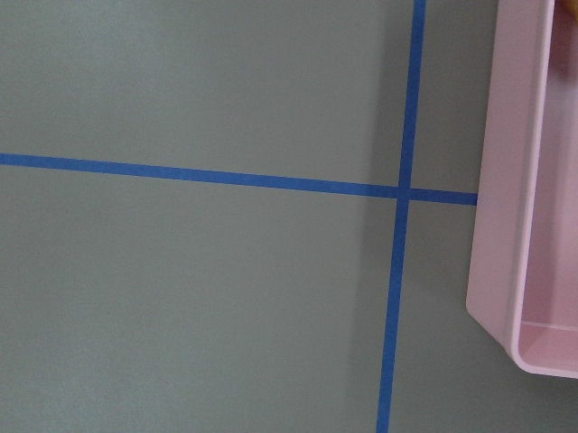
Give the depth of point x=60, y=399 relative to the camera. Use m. 0.365
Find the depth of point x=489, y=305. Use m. 0.289
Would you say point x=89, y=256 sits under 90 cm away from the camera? Yes.
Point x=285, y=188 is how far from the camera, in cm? 35.3
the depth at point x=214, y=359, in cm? 35.7
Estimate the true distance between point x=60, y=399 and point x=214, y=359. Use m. 0.142
